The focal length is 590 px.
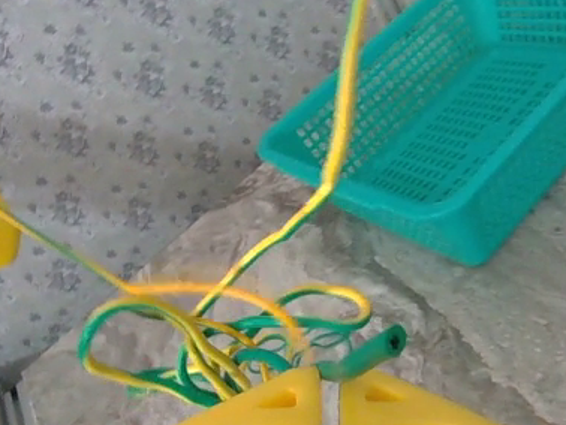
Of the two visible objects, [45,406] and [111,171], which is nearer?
[45,406]

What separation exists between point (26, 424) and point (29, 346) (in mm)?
143

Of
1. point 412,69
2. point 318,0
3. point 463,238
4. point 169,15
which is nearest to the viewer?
point 463,238

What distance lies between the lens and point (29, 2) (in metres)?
0.634

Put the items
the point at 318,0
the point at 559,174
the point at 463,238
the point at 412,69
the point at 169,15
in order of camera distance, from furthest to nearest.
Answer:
1. the point at 318,0
2. the point at 169,15
3. the point at 412,69
4. the point at 559,174
5. the point at 463,238

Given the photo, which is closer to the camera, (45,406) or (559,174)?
(559,174)

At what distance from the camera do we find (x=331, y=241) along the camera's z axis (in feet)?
1.910

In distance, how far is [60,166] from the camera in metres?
0.705

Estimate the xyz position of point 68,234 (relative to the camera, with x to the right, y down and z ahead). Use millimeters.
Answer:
(-261, 25, 734)

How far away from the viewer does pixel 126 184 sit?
752 millimetres

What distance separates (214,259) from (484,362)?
34.1cm

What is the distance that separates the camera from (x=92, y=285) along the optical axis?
2.524ft

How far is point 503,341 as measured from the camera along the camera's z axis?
40.8cm

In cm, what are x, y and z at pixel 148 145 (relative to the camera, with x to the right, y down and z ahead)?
(-16.9, -8.5, 75.0)

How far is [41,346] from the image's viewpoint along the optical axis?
2.499ft

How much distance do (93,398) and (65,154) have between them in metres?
0.282

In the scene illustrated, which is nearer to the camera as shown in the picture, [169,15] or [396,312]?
[396,312]

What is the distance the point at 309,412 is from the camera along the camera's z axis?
7.8cm

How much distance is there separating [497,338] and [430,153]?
0.239 m

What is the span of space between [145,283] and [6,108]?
0.814 ft

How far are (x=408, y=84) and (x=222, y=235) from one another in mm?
274

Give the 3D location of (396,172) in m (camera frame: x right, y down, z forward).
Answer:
(0.118, -0.042, 0.604)

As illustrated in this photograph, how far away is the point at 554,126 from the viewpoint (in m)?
0.429
